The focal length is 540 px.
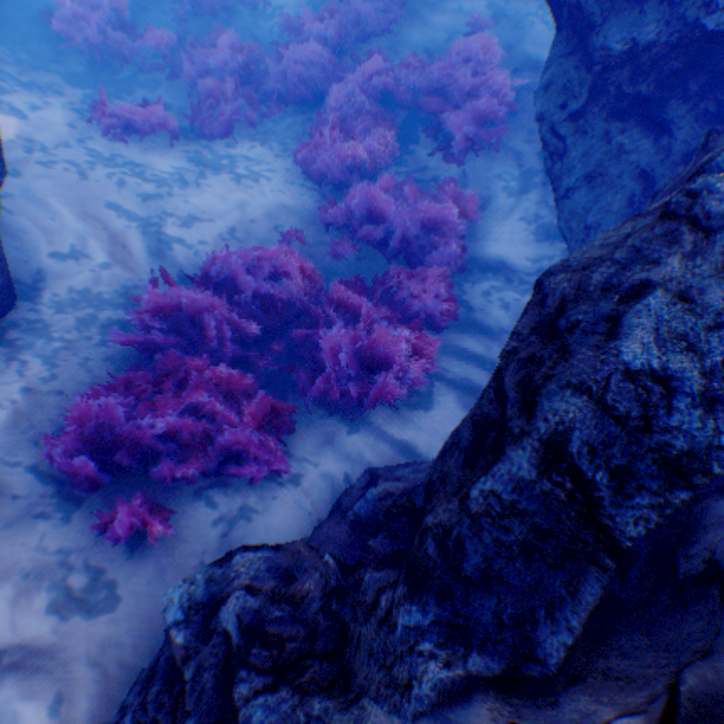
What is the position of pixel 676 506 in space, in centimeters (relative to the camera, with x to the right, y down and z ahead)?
(107, 49, 186)

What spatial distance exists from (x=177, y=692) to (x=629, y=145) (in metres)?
6.04

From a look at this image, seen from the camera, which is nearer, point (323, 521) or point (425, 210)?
point (323, 521)

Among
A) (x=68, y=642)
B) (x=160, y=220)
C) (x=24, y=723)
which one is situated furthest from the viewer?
(x=160, y=220)

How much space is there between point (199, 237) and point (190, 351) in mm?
2207

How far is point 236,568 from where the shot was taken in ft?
9.31

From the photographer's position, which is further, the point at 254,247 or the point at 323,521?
the point at 254,247

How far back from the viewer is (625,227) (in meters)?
2.77

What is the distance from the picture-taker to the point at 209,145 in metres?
8.69

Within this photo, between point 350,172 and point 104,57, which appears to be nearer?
point 350,172

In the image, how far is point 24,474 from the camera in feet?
13.5

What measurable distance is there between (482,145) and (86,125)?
6.22 m

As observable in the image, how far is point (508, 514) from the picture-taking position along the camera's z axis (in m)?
2.23

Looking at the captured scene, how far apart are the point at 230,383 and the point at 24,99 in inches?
269

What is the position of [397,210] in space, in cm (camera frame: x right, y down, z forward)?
(46, -199, 704)

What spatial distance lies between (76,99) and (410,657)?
33.0 feet

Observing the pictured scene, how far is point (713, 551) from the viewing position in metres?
2.27

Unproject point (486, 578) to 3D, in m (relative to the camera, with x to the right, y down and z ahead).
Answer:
(0.52, 0.91, 2.30)

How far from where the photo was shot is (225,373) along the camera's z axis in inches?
185

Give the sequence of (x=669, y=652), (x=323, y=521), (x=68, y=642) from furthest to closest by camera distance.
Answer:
(x=323, y=521) > (x=68, y=642) > (x=669, y=652)

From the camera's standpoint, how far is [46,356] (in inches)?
201

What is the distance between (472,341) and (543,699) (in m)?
4.58

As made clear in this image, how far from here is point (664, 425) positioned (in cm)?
189
